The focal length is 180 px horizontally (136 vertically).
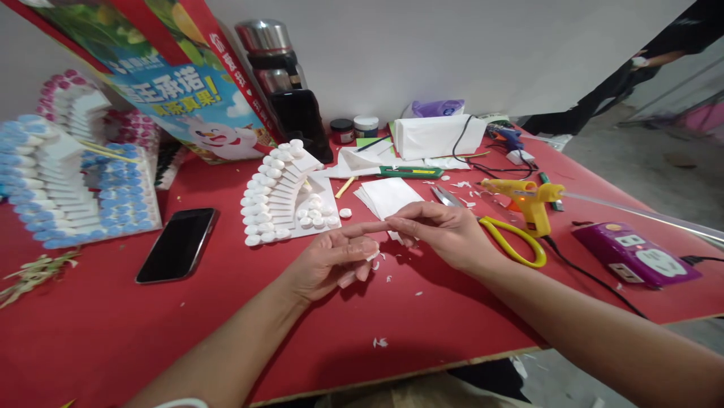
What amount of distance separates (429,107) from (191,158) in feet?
1.91

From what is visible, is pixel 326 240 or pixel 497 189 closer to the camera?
pixel 326 240

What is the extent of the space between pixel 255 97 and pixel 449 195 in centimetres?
41.6

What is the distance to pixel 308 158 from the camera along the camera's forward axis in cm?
28.6

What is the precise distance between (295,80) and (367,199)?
0.28m

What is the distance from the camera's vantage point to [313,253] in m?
0.17

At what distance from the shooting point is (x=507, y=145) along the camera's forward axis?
0.40m

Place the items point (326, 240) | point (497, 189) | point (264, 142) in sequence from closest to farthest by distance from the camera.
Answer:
1. point (326, 240)
2. point (497, 189)
3. point (264, 142)

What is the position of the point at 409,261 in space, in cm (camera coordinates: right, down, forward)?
(7.1, 10.9, 25.2)

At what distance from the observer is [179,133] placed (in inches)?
11.90

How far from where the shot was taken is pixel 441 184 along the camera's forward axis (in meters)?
0.34

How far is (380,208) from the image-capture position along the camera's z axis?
0.982 ft

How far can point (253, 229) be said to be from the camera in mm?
265

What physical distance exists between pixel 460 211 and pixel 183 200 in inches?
18.52

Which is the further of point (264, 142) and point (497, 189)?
point (264, 142)

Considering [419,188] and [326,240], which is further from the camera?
[419,188]

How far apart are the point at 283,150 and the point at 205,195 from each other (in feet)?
0.70

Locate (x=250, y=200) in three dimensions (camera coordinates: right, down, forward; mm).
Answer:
(-172, -9, 274)

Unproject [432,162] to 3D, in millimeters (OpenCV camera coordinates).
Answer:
(157, -120, 380)

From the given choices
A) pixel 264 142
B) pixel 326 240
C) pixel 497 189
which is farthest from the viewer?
pixel 264 142

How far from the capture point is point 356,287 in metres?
0.23

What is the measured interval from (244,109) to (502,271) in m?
0.46

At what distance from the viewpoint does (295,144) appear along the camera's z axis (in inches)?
11.13
